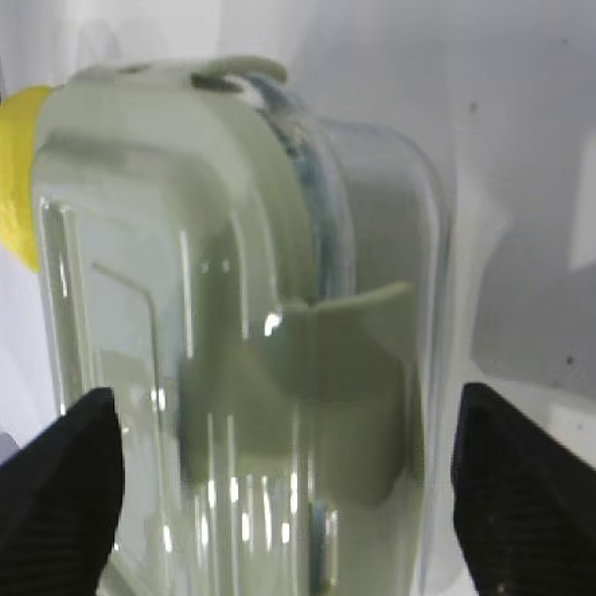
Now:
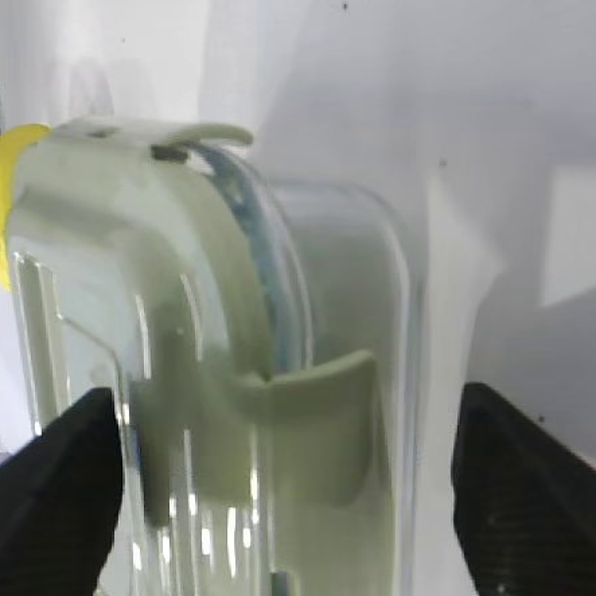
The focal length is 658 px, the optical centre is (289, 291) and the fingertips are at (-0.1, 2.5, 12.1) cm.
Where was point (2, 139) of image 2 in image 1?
[12, 99]
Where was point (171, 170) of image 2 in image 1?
[215, 97]
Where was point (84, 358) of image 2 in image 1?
[113, 304]
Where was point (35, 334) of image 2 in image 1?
[58, 284]
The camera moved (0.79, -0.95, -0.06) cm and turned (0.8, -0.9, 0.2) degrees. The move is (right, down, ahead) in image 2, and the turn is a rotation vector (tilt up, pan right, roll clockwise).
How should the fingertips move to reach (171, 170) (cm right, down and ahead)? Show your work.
In image 1: (215, 97)
Lens distortion: small
Without the rotation = (215, 97) rotated by (-0.8, 0.9, -0.2) degrees = (225, 107)
Shift in y = 107 - 170 = -63 px
Pixels from centre = 107 - 291 = -184 px
Depth = (focal length · move down - pixels from centre · move ahead) / shift = (658 · (-0.95) - (-184) · (-0.06)) / (-63) = (-625.1 - 11.04) / (-63) = -636.14 / (-63) = 10.1 cm
Right of the camera = (x - centre x) · depth / focal length = (171 - 289) · 10.1 / 658 = -1.8 cm
Down from the camera = (y - centre y) · depth / focal length = (170 - 291) · 10.1 / 658 = -1.9 cm
Offset = (right, down, depth) - fingertips = (-1.8, -1.9, 10.1) - (-0.1, 2.5, 12.1) = (-1.7, -4.4, -2.0) cm
Would the fingertips close on that exact spot? no
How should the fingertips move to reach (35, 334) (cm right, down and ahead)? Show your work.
In image 1: (58, 284)
Lens distortion: small
Without the rotation = (58, 284) rotated by (-0.8, 0.9, -0.2) degrees = (70, 294)
Shift in y = 294 - 334 = -40 px
Pixels from centre = 294 - 291 = 3 px
Depth = (focal length · move down - pixels from centre · move ahead) / shift = (658 · (-0.95) - 3 · (-0.06)) / (-40) = (-625.1 - (-0.18)) / (-40) = -624.92 / (-40) = 15.6 cm
Right of the camera = (x - centre x) · depth / focal length = (35 - 289) · 15.6 / 658 = -6.0 cm
Down from the camera = (y - centre y) · depth / focal length = (334 - 291) · 15.6 / 658 = 1.0 cm
Offset = (right, down, depth) - fingertips = (-6.0, 1.0, 15.6) - (-0.1, 2.5, 12.1) = (-5.9, -1.5, 3.5) cm
Would the fingertips close on that exact spot? no
